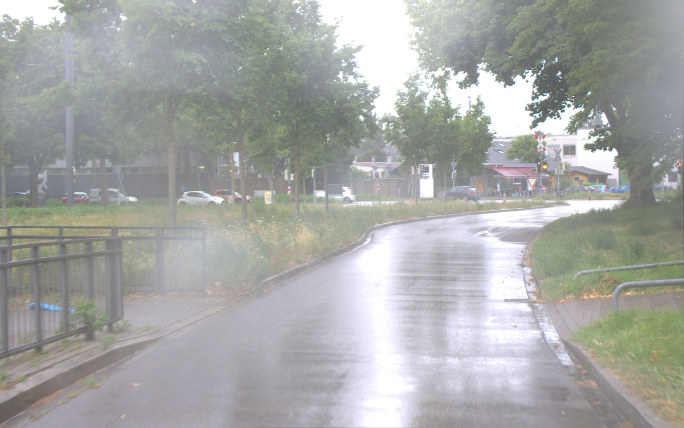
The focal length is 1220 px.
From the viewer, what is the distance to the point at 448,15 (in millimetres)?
40468

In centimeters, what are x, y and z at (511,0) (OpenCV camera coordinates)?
(512, -618, 3643)

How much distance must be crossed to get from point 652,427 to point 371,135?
26623 mm

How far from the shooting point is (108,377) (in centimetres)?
1001

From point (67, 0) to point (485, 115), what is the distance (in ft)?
178

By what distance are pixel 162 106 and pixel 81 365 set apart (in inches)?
427

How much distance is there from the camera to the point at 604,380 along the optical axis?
970 cm

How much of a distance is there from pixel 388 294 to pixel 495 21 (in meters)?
20.7

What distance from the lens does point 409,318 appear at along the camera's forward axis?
14439 mm

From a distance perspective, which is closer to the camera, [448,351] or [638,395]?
[638,395]

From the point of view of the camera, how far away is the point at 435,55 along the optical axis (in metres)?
45.8

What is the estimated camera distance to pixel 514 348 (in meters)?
12.3

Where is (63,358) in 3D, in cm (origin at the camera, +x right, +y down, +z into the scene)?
(-228, 122, 1007)

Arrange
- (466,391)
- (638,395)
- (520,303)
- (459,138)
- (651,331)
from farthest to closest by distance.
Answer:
(459,138)
(520,303)
(651,331)
(466,391)
(638,395)

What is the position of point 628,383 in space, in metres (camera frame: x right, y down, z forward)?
(2.17, 1.30, 9.16)

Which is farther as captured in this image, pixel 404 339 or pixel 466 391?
pixel 404 339

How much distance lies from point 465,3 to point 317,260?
20.8 metres

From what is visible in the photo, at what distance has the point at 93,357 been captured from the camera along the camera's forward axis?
10491mm

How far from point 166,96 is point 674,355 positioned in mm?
11613

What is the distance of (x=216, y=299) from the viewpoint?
16.3 m

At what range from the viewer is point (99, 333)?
1141 centimetres

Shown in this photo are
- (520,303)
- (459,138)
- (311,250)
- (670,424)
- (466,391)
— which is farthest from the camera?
(459,138)
